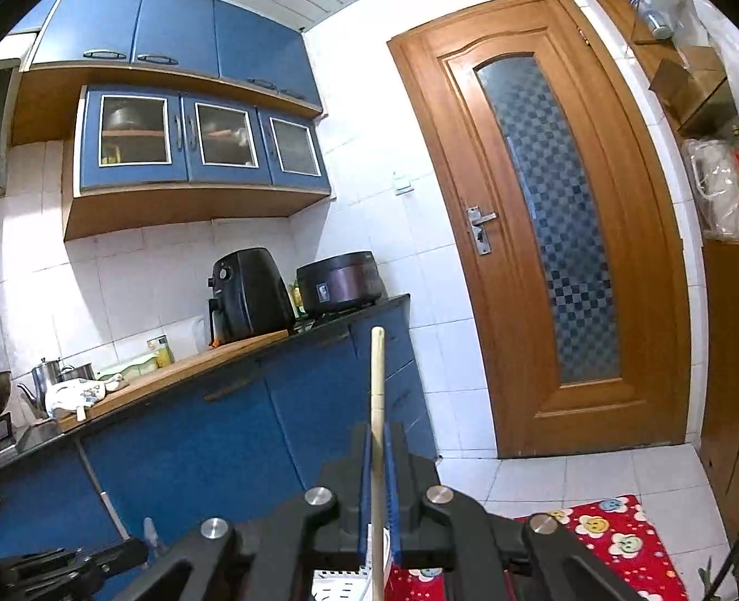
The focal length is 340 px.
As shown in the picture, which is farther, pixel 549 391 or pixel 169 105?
pixel 549 391

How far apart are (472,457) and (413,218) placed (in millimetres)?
1100

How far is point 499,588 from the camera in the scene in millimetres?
40

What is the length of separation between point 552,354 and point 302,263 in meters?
1.229

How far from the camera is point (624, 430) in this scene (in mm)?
975

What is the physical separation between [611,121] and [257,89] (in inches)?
52.50

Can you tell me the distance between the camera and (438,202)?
1290mm

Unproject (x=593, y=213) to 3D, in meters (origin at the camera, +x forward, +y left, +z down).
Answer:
(0.983, -0.785, -0.336)

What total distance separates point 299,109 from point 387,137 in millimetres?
432

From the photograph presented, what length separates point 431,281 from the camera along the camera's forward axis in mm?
1367

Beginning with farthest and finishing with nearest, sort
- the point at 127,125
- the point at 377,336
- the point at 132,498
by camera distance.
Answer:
the point at 127,125, the point at 132,498, the point at 377,336

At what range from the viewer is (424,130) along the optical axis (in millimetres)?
1237

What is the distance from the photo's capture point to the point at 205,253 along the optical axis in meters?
1.254

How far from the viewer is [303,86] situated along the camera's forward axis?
1.357m

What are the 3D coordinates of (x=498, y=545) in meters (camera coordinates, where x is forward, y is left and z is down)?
(0.056, -0.029, 0.053)

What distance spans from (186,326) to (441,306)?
1.004m

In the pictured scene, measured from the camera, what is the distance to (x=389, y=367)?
125.1 centimetres

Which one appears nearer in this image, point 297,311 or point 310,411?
point 310,411

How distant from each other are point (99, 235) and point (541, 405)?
5.805 feet

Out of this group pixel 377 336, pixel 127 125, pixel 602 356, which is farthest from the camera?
pixel 602 356

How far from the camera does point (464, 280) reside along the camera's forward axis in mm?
1292

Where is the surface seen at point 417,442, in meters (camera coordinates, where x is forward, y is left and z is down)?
(1.329, -0.205, 0.596)

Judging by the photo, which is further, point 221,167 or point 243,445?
point 221,167
